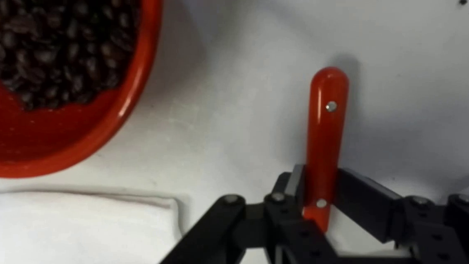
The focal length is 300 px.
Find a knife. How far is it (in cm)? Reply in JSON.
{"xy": [324, 141], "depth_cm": 14.8}
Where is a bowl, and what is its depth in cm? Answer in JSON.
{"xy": [133, 90], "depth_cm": 11.2}
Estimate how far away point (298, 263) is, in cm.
8.4
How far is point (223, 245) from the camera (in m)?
0.100
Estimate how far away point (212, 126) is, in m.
0.174
